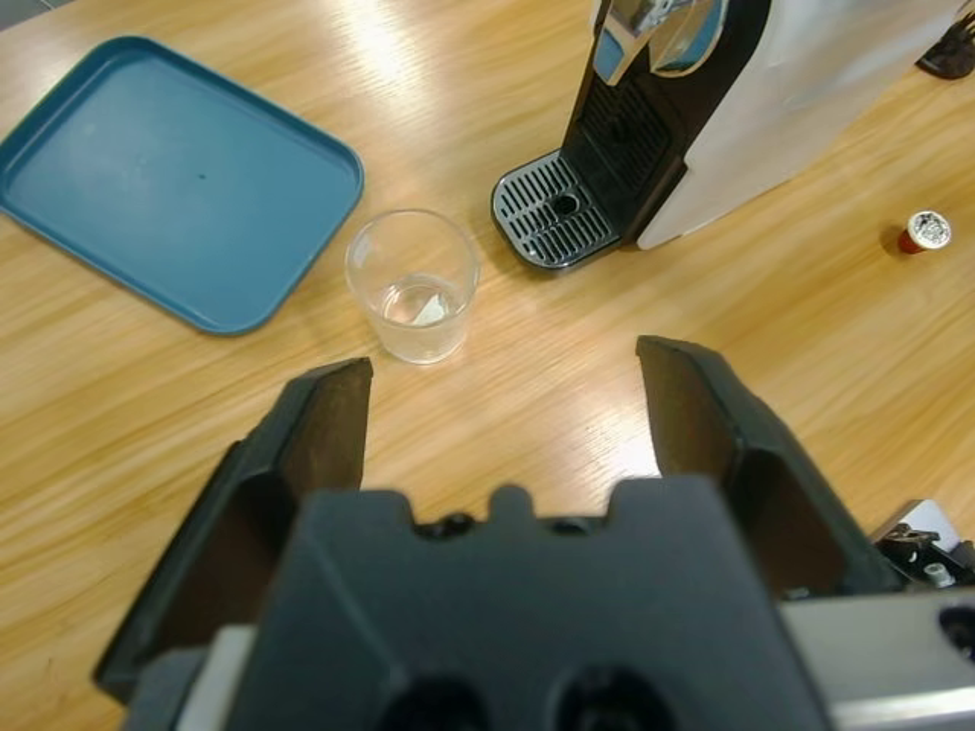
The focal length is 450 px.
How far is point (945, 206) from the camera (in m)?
0.406
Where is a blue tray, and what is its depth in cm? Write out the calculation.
Pixel: (150, 166)
Opposite edges: (117, 279), (231, 82)
Span in the image = √((231 − 117)² + (279 − 82)²) = 228 px
True span ≈ 17.2 cm
Depth = focal length × true span ÷ span in the image = 450 × 17.2 ÷ 228 = 33.9 cm
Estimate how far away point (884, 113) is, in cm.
42.0
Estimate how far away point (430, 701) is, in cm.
4.2
